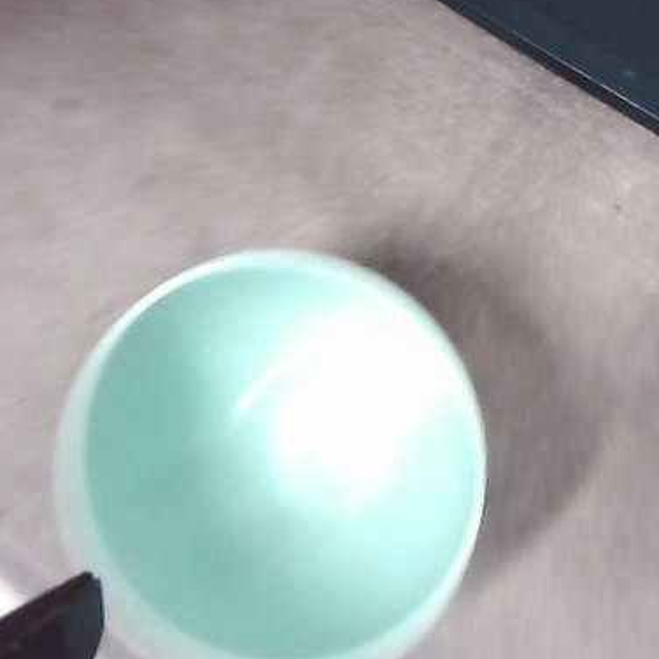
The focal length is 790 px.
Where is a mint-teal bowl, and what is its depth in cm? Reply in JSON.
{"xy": [270, 461], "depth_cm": 26.3}
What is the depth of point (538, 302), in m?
0.251
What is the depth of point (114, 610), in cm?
22.2
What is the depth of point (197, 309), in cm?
23.5
